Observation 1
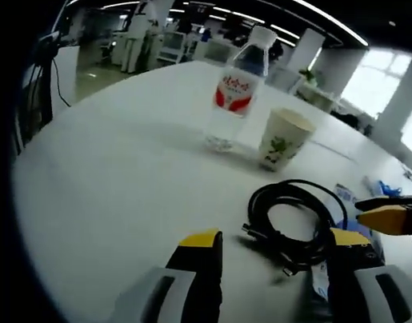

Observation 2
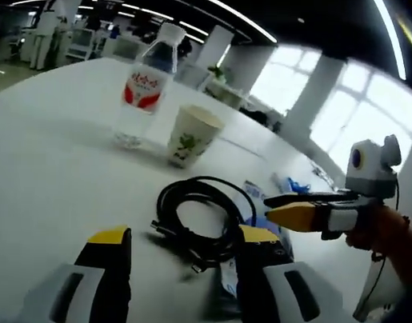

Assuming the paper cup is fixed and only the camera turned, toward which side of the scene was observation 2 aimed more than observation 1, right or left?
Right

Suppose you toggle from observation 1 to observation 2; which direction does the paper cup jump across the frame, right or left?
Left

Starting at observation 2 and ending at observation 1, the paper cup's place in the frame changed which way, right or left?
Right

